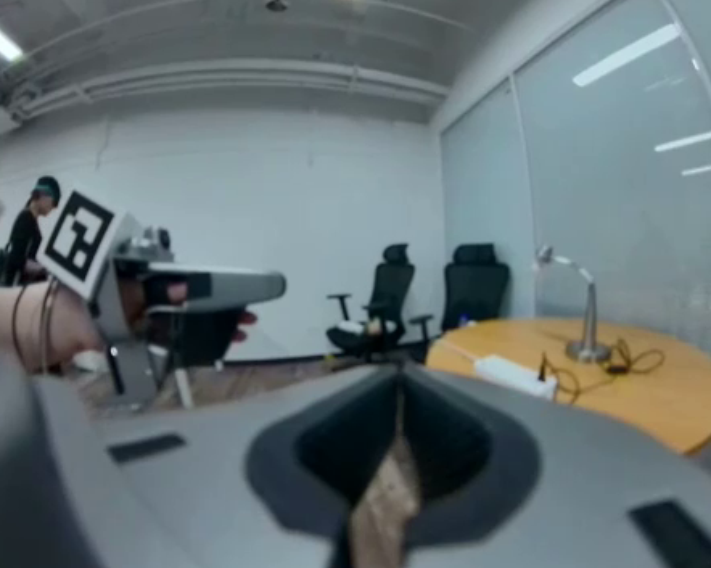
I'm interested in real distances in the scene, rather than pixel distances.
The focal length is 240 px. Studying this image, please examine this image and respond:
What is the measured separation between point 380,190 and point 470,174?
93.1 centimetres

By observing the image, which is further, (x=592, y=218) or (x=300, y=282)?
(x=300, y=282)

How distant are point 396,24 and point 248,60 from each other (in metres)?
1.49

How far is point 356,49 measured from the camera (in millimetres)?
1928

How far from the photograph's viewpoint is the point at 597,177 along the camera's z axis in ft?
2.40

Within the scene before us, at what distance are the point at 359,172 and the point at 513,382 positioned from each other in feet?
7.53

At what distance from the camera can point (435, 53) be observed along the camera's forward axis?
1.91m

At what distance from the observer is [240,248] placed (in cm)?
226.1

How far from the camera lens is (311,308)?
2.41 meters

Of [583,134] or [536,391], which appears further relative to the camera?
[583,134]

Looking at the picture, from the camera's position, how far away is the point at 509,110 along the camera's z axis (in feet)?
3.92

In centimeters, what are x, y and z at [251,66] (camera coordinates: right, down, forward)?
(-98.5, -180.2, 155.4)

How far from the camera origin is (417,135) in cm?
232.2

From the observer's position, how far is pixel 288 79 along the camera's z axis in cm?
171.6

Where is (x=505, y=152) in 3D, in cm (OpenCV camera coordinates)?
(103.8, -91.6, 131.9)

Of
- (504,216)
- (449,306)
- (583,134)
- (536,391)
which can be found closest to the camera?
(536,391)

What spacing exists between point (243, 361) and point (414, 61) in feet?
12.32

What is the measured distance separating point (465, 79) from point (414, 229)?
156.5cm

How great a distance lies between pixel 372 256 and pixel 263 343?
1392 millimetres

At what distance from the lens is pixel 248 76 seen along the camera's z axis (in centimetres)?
164.3

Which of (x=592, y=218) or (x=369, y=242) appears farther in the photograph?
(x=369, y=242)

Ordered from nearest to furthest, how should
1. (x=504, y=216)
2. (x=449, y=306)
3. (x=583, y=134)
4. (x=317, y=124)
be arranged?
(x=583, y=134), (x=504, y=216), (x=449, y=306), (x=317, y=124)

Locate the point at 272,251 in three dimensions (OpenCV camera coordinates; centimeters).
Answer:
(-80.1, -29.6, 230.2)
